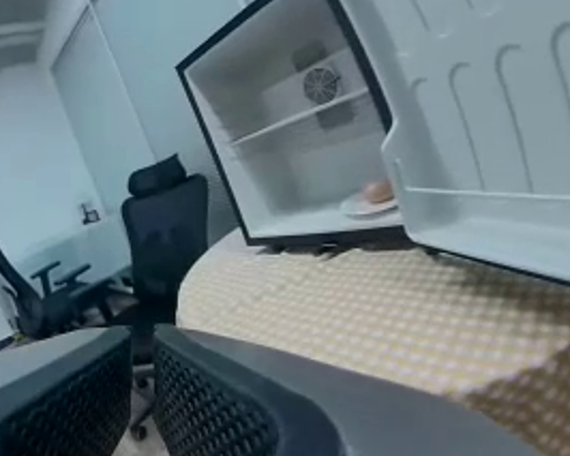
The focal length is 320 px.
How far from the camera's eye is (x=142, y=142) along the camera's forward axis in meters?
2.061

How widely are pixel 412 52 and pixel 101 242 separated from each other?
2.584 meters

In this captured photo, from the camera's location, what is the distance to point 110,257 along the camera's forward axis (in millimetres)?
2388

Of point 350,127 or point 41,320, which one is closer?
point 350,127

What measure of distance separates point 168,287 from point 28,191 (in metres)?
1.921

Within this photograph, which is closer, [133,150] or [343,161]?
[343,161]

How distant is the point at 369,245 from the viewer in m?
0.650

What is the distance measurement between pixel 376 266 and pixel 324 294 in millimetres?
100

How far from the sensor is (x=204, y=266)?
831 mm

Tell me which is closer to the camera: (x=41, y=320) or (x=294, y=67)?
(x=294, y=67)

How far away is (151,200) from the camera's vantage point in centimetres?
157.9

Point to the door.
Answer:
[547,50]

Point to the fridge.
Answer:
[290, 127]

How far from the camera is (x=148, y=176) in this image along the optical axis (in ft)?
5.235

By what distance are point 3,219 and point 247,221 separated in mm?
2645

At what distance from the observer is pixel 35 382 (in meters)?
0.062

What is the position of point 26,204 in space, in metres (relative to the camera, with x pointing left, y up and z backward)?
(2.243, 0.141, -2.251)

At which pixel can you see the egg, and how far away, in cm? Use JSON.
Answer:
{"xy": [376, 195], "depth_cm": 64.2}

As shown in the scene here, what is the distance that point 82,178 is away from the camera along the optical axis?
8.695ft

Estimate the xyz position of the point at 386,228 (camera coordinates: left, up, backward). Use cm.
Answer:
(-17.1, -0.2, -58.4)
